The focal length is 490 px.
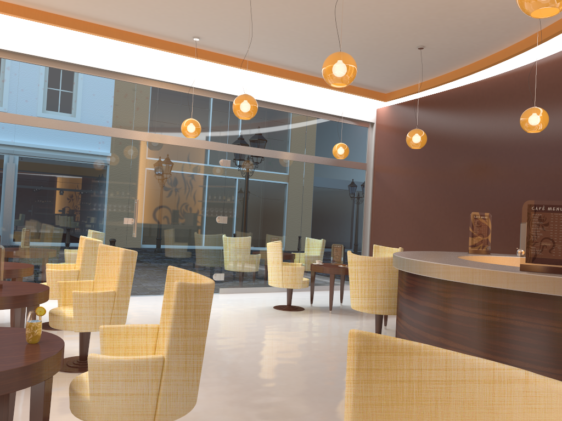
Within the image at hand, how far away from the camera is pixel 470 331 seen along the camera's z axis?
2946 millimetres

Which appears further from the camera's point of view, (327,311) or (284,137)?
(284,137)

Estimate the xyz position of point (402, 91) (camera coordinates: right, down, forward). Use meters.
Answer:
(2.33, -2.29, 9.34)

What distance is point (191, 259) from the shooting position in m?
8.25

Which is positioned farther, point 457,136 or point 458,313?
point 457,136

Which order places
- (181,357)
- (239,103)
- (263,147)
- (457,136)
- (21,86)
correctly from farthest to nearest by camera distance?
(263,147) > (457,136) > (21,86) > (239,103) > (181,357)

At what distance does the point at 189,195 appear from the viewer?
822 centimetres

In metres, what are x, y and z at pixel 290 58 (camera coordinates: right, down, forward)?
(0.15, -2.49, 7.99)

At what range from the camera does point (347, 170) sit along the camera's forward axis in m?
9.94

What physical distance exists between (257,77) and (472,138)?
3.83 metres

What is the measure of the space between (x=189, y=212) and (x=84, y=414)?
6.09 metres

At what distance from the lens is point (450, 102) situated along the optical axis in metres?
8.50

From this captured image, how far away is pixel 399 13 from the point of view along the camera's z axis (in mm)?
6083

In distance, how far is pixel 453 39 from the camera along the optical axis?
6.81 metres

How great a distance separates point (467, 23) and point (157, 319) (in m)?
5.48

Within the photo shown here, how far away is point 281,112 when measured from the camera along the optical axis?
30.0 ft

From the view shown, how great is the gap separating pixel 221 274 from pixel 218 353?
381 centimetres

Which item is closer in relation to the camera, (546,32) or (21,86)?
(546,32)

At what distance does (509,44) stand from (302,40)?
2929 mm

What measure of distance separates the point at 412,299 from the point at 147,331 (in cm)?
185

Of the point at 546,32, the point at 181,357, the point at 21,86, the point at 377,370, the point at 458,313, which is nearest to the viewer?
the point at 377,370

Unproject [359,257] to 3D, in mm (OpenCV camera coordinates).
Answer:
(885, 527, 5470)

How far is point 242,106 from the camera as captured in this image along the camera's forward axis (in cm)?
555
